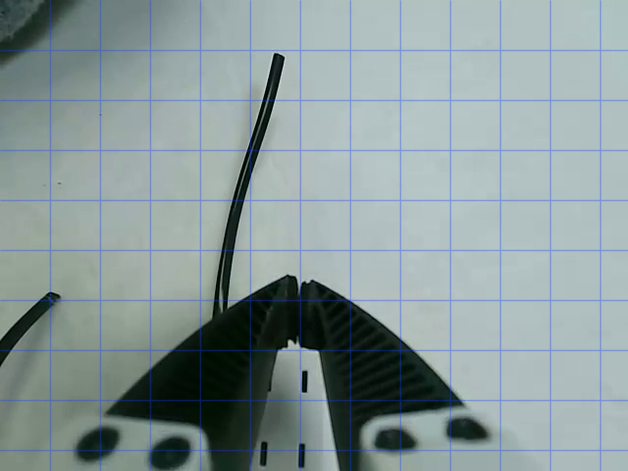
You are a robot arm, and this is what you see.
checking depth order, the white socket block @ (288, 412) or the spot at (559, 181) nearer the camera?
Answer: The white socket block @ (288, 412)
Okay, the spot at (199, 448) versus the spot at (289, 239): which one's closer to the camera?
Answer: The spot at (199, 448)
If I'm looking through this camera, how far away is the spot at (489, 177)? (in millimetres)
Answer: 192 mm
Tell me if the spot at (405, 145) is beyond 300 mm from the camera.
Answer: No
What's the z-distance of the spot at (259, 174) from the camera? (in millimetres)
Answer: 196 mm
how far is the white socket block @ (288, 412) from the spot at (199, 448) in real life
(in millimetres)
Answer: 93 mm
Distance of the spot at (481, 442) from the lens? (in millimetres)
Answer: 75 mm
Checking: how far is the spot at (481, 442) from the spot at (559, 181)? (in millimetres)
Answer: 151 mm
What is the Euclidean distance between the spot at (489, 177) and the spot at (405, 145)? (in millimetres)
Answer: 38 mm
